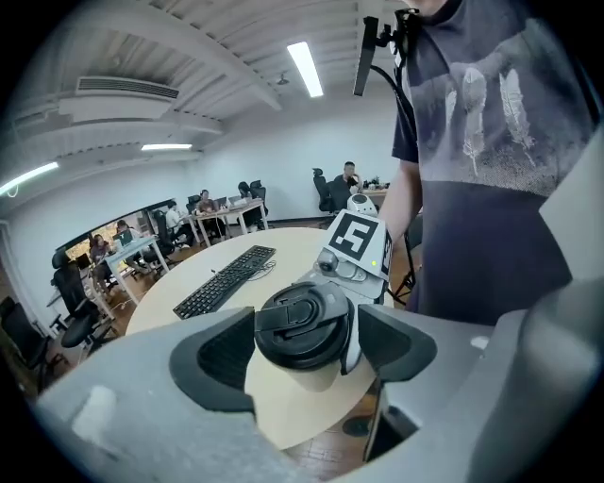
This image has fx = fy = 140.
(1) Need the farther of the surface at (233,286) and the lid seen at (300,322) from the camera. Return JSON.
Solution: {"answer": "surface at (233,286)"}
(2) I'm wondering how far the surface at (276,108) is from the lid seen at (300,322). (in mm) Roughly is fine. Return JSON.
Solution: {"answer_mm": 3582}
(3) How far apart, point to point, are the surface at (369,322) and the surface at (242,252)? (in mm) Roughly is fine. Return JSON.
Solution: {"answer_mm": 681}
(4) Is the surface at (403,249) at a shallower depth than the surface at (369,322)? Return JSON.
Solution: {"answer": false}
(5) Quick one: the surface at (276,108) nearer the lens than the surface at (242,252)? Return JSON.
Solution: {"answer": false}
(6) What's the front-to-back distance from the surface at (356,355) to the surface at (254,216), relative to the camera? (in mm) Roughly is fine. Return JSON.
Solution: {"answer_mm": 2725}
